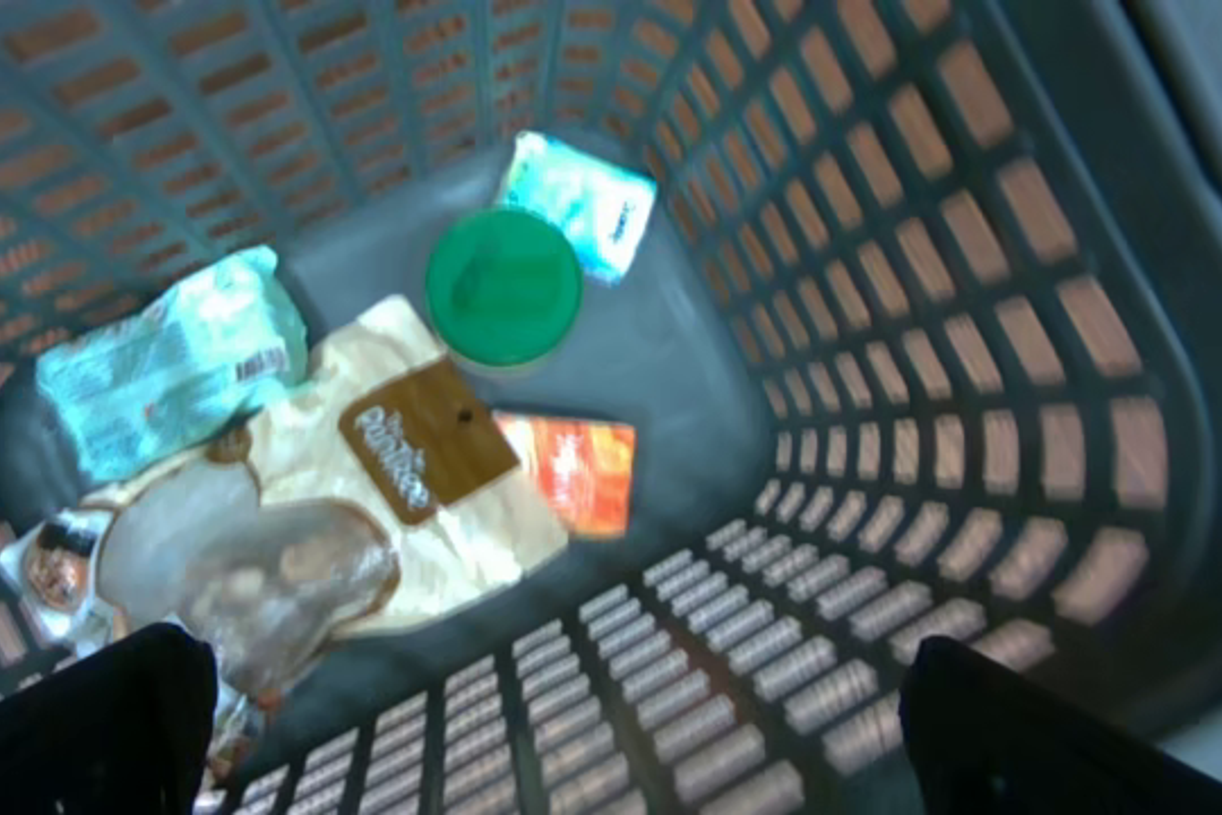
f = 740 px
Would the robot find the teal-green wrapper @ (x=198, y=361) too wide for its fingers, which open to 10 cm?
No.

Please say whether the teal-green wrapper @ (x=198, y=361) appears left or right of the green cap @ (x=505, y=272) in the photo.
Left.

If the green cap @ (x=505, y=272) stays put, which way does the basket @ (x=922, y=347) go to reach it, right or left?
Left.

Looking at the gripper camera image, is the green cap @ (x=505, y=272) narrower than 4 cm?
No.

